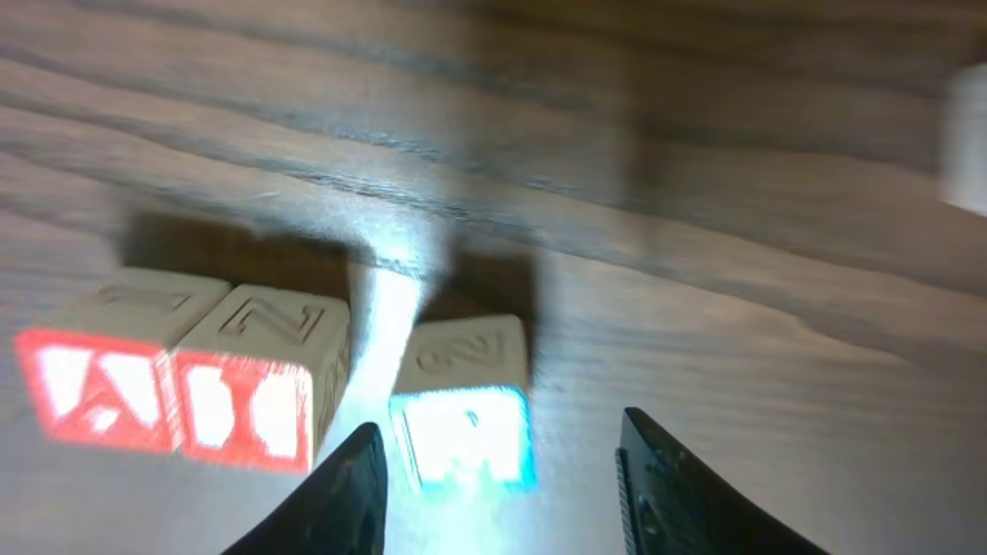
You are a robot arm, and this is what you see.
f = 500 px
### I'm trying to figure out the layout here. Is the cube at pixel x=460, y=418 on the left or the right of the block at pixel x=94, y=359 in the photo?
right

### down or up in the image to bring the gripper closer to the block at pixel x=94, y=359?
up

